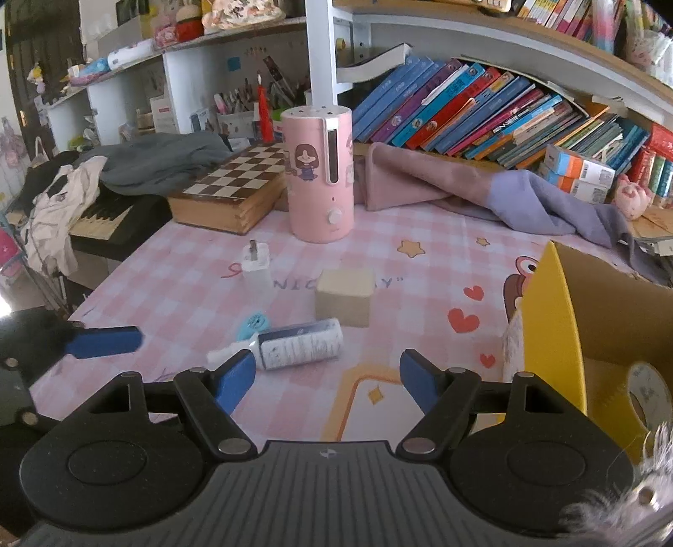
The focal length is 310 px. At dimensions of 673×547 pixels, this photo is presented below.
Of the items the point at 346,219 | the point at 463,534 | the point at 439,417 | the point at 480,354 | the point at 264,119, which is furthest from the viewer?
the point at 264,119

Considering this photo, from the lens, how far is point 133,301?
0.337 m

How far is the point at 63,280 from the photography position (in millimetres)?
962

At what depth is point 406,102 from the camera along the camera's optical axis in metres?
0.502

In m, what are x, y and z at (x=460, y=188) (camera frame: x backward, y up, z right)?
(-0.419, 0.136, 0.198)

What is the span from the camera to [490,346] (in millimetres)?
271

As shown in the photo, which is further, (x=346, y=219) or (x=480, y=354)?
(x=346, y=219)

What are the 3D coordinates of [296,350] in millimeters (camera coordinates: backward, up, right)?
(-252, -57, -24)

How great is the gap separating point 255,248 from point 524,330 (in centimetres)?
25.5

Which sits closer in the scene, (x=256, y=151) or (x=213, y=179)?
(x=213, y=179)

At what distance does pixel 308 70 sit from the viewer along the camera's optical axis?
2.163 feet

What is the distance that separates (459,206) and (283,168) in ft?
0.934

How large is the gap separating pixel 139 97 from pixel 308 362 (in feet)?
3.741

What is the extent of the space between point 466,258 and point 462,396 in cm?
33.0

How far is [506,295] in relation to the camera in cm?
32.0

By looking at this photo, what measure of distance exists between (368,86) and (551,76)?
43.8 centimetres

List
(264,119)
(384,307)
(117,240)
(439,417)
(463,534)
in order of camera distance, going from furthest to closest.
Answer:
(264,119) > (117,240) > (384,307) > (439,417) > (463,534)

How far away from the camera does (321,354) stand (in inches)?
10.17

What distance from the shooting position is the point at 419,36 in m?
0.535

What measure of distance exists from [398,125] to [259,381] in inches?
20.12

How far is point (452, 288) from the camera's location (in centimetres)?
33.2

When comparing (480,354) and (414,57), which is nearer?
(480,354)

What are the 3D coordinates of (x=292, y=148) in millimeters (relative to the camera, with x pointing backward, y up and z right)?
(-329, 148, -38)
